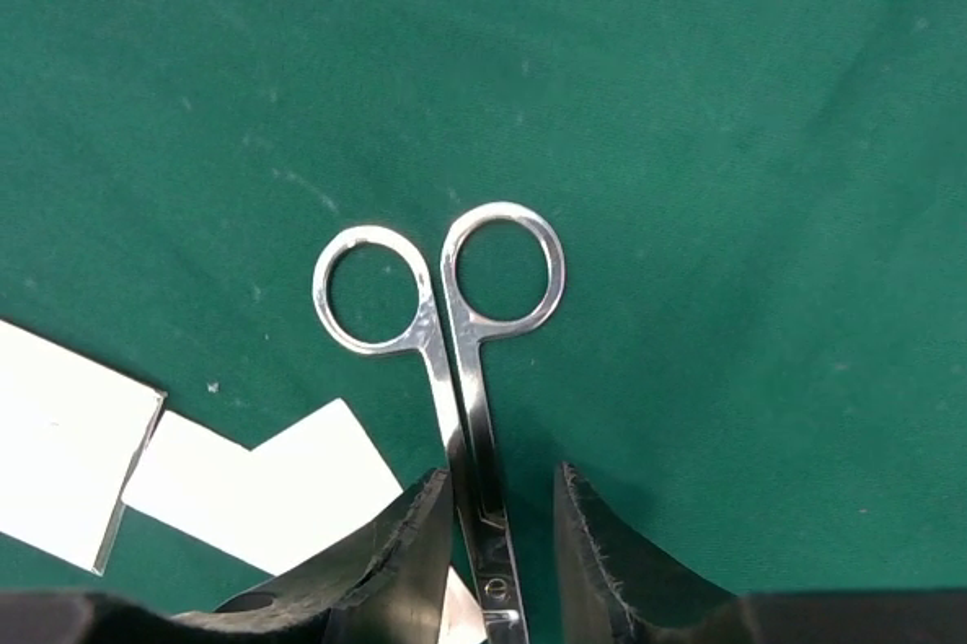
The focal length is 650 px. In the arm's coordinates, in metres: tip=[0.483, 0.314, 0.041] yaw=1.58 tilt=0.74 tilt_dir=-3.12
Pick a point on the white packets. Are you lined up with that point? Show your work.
White packets: pixel (243, 473)
Going straight down, the gripper lands at: (502, 479)
Offset right in the image ≈ -0.058 m
Offset up in the image ≈ 0.003 m
Image right, in the arm's axes = (cos(yaw), sin(yaw)) = (cos(1.58), sin(1.58)) = (-0.009, 1.000)
Image up, in the arm's axes = (-sin(yaw), cos(yaw)) = (-1.000, -0.009)
Move = offset right · image right + offset up · image up = -0.058 · (-0.009, 1.000) + 0.003 · (-1.000, -0.009) = (-0.002, -0.058) m
New position = tip + move = (0.483, 0.314) + (-0.002, -0.058) = (0.481, 0.256) m
Length of the move = √((-0.002)² + (-0.058)²) = 0.058 m
Lined up (within 0.02 m)? 0.058 ≥ 0.02, so no
